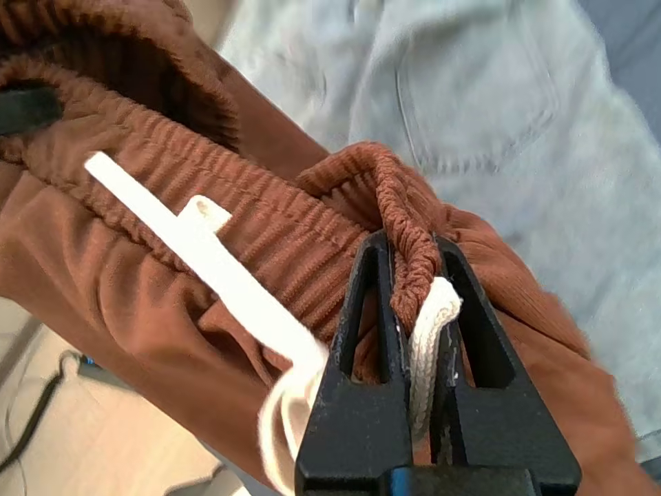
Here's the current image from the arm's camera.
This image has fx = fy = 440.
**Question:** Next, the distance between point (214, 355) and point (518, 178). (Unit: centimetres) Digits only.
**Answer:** 26.4

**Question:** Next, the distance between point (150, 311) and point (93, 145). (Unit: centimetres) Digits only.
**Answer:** 6.7

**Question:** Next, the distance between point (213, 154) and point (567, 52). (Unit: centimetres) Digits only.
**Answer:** 28.2

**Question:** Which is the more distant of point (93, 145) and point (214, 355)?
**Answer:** point (93, 145)

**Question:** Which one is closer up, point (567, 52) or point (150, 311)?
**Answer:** point (150, 311)

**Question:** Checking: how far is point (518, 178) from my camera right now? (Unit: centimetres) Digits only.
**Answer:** 32.0

